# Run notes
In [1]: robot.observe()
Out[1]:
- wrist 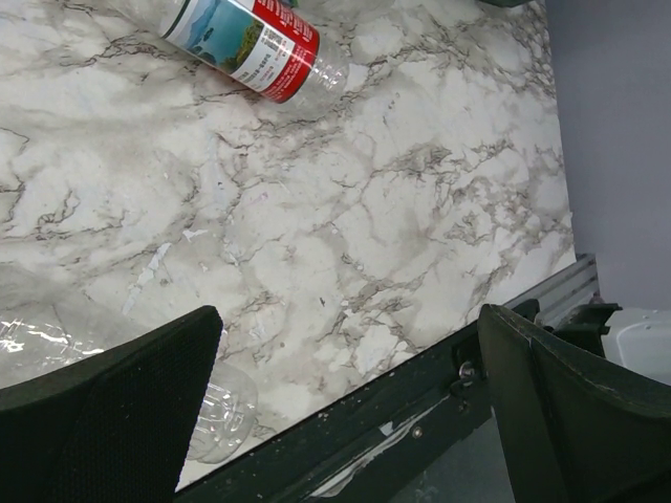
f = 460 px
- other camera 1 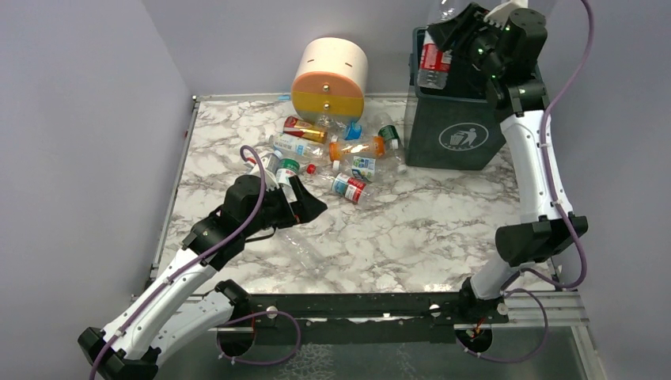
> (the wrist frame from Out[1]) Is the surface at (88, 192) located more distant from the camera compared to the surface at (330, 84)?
no
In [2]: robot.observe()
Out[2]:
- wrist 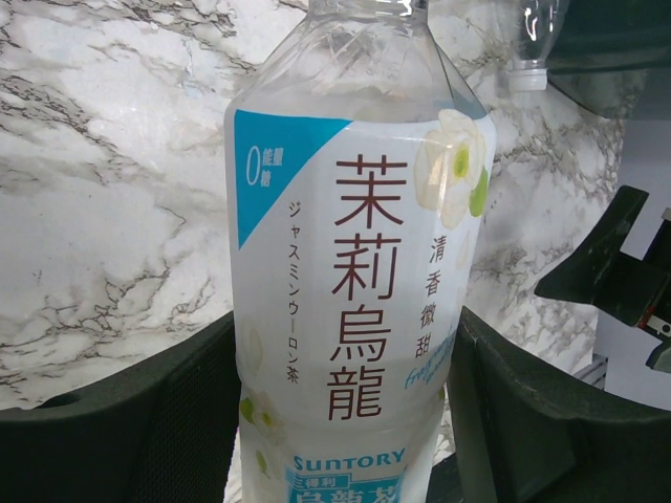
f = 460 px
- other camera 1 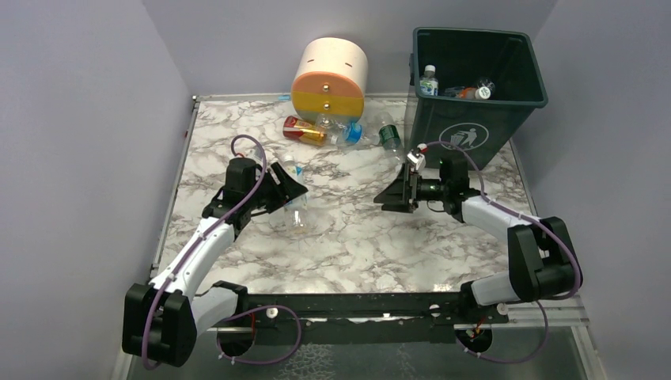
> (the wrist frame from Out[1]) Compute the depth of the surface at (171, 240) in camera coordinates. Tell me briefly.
About 33.0 centimeters.
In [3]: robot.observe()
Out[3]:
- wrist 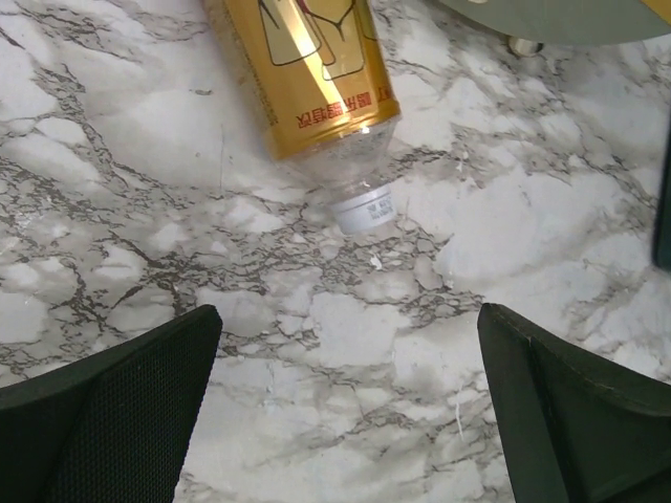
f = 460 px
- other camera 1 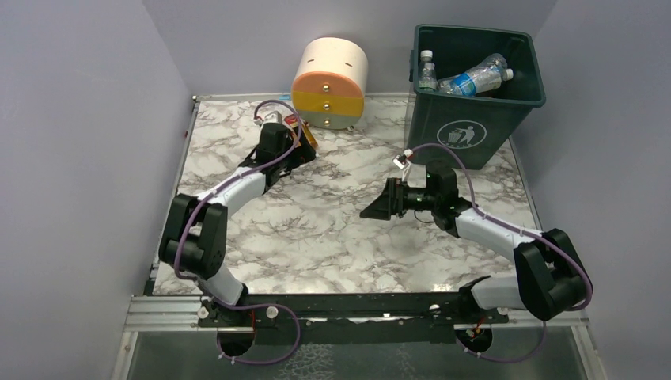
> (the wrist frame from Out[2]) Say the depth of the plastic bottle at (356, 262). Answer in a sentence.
The plastic bottle at (356, 262) sits about 8.7 centimeters away.
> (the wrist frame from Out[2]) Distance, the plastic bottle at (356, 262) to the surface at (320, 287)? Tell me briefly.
Around 0.9 centimeters, point to point.
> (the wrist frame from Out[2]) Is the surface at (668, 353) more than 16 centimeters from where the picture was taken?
yes
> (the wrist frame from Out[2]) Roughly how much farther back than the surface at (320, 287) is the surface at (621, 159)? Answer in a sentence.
The gap is 63.2 centimeters.
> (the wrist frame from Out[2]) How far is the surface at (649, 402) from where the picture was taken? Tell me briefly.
Somewhere near 72.2 centimeters.
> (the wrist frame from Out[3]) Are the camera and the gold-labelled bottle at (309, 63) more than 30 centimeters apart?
no
